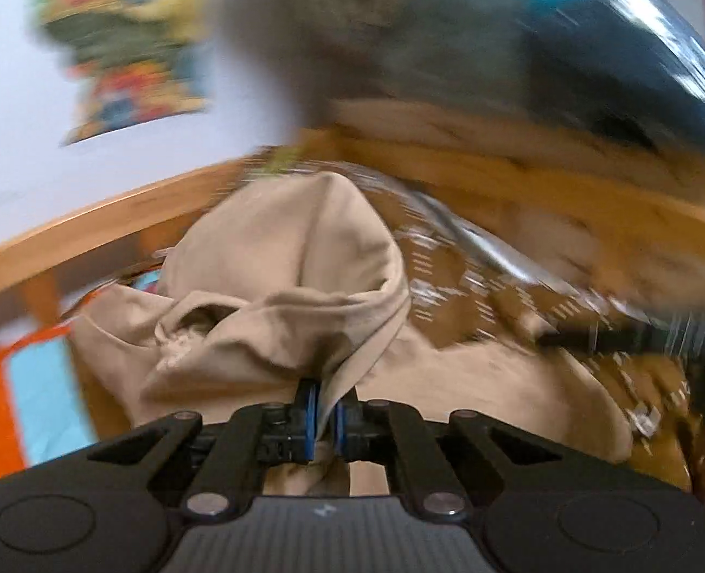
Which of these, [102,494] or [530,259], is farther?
[530,259]

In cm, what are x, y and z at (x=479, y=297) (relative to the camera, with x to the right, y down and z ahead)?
(14.4, 1.2, 44.1)

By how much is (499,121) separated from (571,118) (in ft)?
0.335

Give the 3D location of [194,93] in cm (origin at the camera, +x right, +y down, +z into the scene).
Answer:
(-24.5, -30.4, 54.6)

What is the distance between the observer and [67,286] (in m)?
0.461

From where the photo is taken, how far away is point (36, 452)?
0.309 metres

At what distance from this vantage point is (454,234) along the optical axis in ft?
1.745

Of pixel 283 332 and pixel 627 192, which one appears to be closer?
pixel 283 332

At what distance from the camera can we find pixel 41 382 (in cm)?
37.1

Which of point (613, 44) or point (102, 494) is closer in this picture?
point (102, 494)

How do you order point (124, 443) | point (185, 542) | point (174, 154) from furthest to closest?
point (174, 154) → point (124, 443) → point (185, 542)

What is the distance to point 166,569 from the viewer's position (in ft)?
0.131

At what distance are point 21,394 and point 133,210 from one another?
0.960 ft

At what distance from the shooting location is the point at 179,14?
477 mm

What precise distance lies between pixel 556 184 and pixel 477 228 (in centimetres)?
13.1

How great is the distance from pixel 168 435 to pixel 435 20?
1.540 feet

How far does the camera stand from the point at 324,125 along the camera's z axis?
0.713 meters

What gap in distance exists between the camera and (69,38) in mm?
387

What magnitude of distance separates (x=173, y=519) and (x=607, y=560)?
0.218ft

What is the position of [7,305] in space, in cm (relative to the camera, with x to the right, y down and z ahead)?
(-47.3, 2.8, 40.5)

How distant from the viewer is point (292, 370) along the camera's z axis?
13.1 cm

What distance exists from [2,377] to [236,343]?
46.7 cm

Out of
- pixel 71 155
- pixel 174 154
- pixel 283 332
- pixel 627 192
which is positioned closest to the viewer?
pixel 283 332
